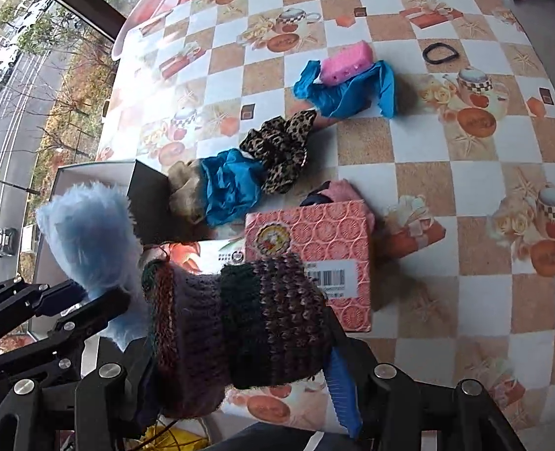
Operator: Which is the more distant of pixel (179, 167) and pixel (412, 310)?
Robot: pixel (179, 167)
Operator: Pixel (227, 205) and pixel (413, 288): which is further from the camera?
Robot: pixel (227, 205)
Operator: How far off is pixel (189, 185) from whoever took this picture (mm)?
Robot: about 348 millimeters
Operator: Say how far pixel (428, 135) is from pixel (413, 288). Use mm.
Robot: about 171 millimeters
Operator: For my depth test, please say which of pixel (428, 135) and pixel (356, 23) is the farther object.
Robot: pixel (356, 23)
Operator: From pixel (227, 205), how far is pixel (356, 23) (mm)?
Robot: about 329 millimeters
